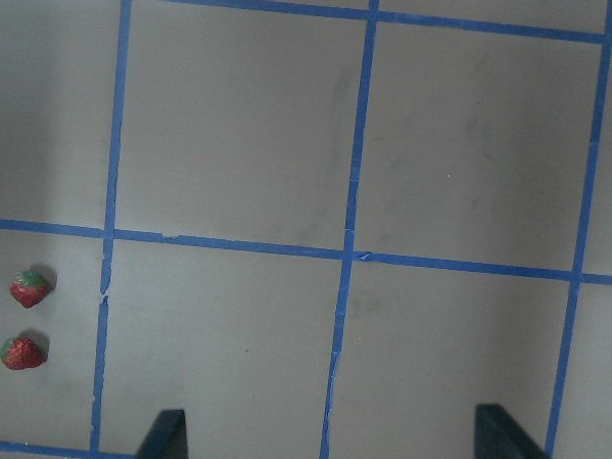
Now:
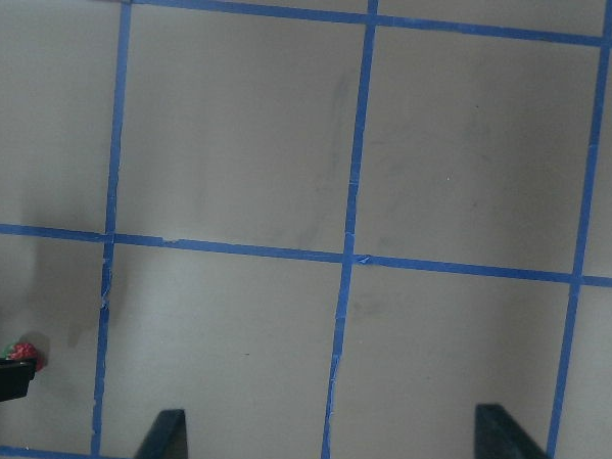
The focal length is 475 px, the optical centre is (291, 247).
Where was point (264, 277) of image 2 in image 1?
[263, 273]
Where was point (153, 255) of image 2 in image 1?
[153, 250]
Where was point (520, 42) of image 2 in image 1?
[522, 39]
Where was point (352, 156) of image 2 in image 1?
[353, 153]
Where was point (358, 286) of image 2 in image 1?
[357, 283]
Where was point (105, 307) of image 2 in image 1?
[105, 302]
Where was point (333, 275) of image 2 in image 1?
[333, 272]
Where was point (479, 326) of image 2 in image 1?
[479, 324]
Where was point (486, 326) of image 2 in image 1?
[486, 324]
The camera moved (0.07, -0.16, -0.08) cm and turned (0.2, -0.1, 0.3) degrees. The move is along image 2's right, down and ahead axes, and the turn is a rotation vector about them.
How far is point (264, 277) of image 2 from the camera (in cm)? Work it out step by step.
Match in image 1: (263, 273)
Lens distortion: small
With the camera's turn undone = (263, 273) rotated by (-0.2, 0.1, -0.3) degrees = (264, 275)
Shift in y = 275 - 277 = -2 px, too small to triangulate
Depth ≈ 48.7 cm
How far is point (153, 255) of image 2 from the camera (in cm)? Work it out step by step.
Match in image 1: (153, 250)
Lens distortion: small
With the camera's turn undone = (153, 250) rotated by (-0.2, 0.1, -0.3) degrees = (154, 252)
Shift in y = 252 - 255 = -3 px, too small to triangulate
Depth ≈ 48.5 cm
